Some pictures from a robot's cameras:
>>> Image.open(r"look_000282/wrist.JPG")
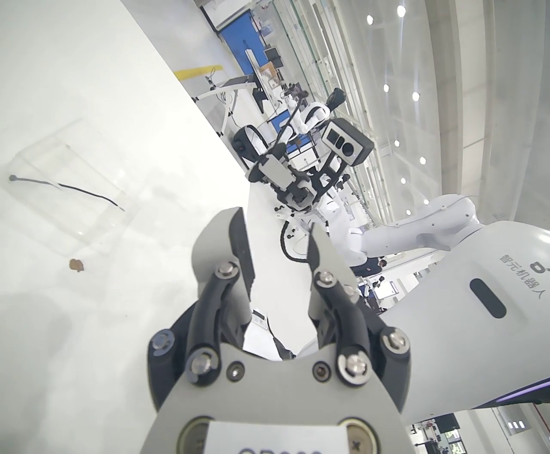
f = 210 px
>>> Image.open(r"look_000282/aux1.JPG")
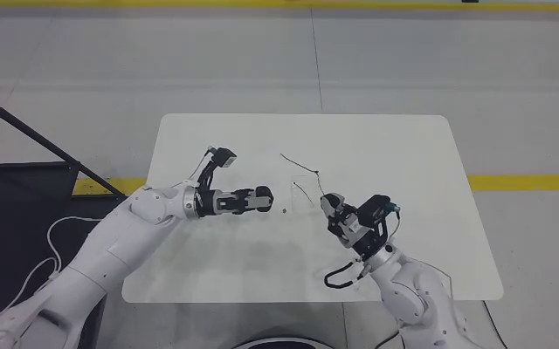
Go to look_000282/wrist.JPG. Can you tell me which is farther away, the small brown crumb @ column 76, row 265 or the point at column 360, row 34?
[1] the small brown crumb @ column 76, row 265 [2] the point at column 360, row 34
[2] the point at column 360, row 34
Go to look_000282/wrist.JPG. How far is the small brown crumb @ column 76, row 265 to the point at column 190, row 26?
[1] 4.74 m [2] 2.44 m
[1] 4.74 m
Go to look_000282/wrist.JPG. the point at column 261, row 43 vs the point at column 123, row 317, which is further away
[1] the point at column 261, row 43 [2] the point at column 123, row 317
[1] the point at column 261, row 43
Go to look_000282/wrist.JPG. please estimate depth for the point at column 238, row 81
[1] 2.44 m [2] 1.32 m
[1] 2.44 m
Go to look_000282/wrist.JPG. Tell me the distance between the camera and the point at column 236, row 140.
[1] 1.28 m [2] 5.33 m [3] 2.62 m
[3] 2.62 m
